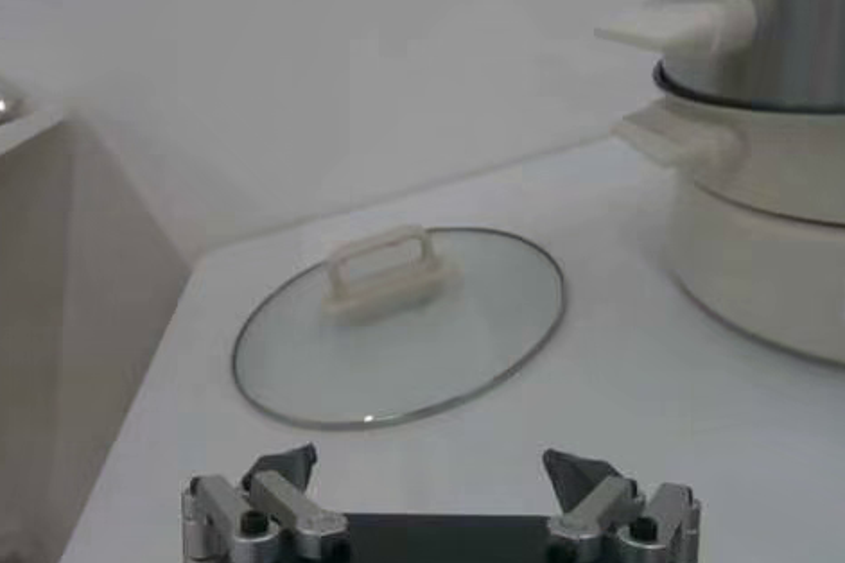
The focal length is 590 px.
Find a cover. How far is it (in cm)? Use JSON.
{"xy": [399, 334], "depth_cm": 46.5}
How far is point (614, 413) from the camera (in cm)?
34.4
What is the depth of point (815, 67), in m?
0.254
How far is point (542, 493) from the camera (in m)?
0.310
